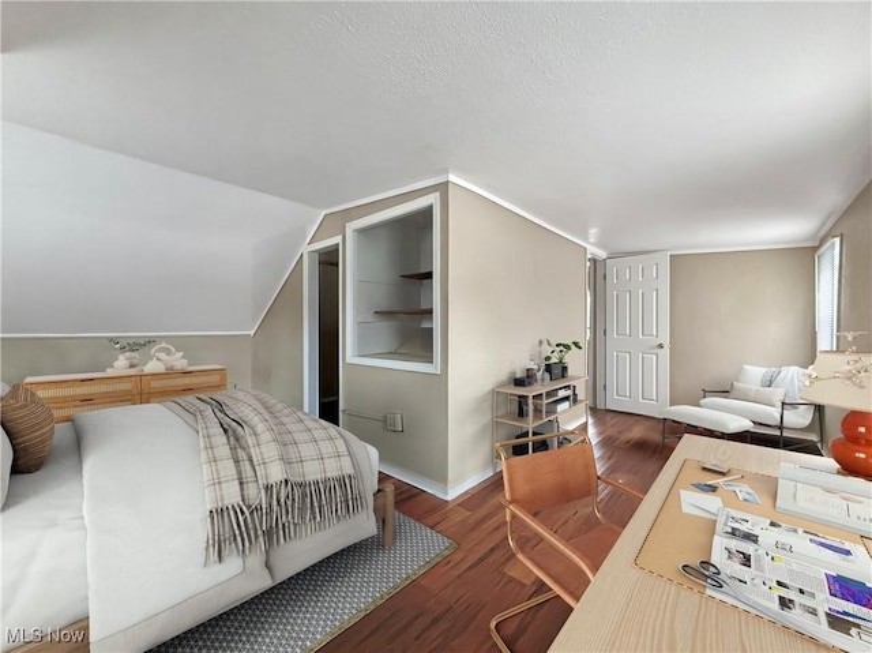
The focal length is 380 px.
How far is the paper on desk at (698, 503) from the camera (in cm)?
119.4
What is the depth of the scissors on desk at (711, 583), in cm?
85.5
